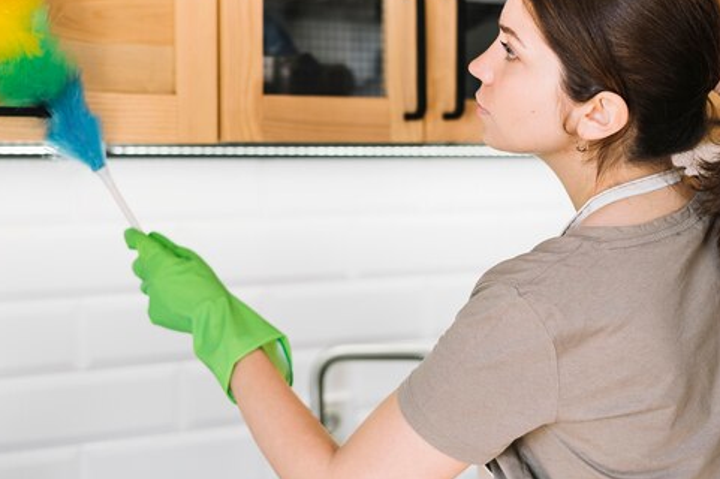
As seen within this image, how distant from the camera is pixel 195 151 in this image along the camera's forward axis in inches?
62.9

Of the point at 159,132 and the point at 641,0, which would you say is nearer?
the point at 641,0

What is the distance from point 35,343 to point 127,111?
0.41 meters

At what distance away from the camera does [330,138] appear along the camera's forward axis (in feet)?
4.81

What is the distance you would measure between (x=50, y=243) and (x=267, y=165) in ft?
1.20

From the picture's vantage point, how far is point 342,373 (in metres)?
1.79

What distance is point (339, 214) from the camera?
1.75m

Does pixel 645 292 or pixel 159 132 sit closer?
pixel 645 292

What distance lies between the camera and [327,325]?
1752mm

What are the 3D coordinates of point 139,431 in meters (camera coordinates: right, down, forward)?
(-0.34, 0.30, 1.61)

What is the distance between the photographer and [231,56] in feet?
4.58

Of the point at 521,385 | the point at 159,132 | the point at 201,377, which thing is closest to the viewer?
the point at 521,385

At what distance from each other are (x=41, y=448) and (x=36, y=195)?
0.37 meters

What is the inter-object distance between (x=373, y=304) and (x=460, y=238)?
21cm

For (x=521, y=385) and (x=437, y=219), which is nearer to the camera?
(x=521, y=385)

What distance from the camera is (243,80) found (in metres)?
1.40

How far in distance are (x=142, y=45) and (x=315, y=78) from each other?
0.25 m

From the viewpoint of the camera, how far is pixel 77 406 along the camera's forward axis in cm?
156

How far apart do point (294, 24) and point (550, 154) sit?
0.47 m

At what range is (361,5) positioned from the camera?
150cm

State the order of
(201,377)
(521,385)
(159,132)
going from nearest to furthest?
1. (521,385)
2. (159,132)
3. (201,377)

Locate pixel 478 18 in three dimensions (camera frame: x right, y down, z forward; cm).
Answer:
(18, -34, 159)

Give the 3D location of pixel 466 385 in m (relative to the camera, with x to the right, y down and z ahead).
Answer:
(0.10, 0.14, 0.99)
